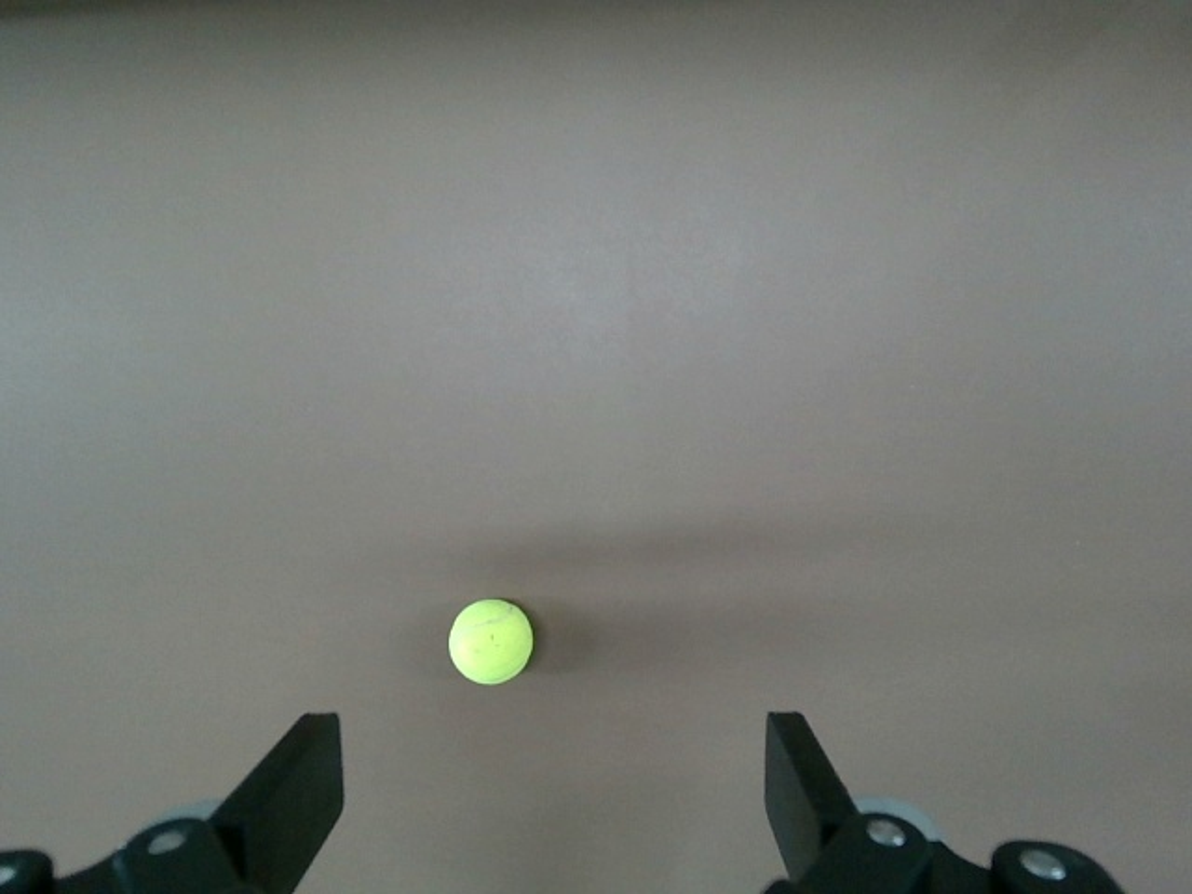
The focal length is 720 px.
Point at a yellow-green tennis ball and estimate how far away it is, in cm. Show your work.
Pixel: (490, 643)
Opposite edges: (490, 600), (490, 684)
Apparent size = 684 - 600 = 84 px
True size ≈ 6.4 cm
Depth = focal length × true size / apparent size = 720 × 6.4 / 84 = 54.9 cm
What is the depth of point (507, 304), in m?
0.58
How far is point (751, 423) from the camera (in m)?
0.59
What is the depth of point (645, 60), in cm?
56.2
